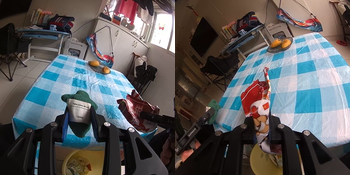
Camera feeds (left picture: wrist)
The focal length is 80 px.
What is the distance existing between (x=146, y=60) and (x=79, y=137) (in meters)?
1.75

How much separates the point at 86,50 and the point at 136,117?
51.45 inches

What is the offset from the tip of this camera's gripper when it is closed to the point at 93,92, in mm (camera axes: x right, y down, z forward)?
(32, -18, 153)

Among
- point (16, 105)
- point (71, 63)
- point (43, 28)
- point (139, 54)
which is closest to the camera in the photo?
point (71, 63)

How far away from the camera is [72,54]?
4.150 ft

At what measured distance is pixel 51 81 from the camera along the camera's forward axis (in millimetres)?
249

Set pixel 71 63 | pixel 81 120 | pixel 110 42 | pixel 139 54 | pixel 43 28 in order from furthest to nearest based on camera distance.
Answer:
pixel 139 54 → pixel 110 42 → pixel 43 28 → pixel 71 63 → pixel 81 120

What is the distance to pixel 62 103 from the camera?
0.650 ft

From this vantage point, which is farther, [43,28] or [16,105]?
[43,28]

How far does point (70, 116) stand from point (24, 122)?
105 mm

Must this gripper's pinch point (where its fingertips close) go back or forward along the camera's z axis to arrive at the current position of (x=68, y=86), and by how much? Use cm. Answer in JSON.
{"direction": "forward", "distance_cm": 13.1}

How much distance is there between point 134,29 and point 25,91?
2.22 metres

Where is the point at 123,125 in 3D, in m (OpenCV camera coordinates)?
(0.102, 0.104, 0.201)

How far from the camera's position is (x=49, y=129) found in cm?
6.4

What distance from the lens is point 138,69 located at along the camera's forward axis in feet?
3.66

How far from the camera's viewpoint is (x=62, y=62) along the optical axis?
1.339 ft

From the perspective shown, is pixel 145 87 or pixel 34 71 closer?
pixel 34 71

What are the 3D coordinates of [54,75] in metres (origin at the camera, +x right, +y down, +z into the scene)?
(-0.120, -0.046, 0.287)

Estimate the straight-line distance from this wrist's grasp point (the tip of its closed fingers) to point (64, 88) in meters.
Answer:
0.14

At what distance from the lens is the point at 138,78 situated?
1.15 m

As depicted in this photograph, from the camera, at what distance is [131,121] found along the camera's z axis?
16.7cm

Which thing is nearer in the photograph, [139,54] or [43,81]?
[43,81]

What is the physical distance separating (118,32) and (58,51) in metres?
1.03

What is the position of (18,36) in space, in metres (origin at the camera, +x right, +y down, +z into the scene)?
(-0.702, -0.535, 0.509)

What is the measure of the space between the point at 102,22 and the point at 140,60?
92.4cm

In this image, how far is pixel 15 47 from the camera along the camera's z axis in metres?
0.55

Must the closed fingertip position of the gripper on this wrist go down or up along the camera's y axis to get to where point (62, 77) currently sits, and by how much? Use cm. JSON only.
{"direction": "up", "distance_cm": 7.2}
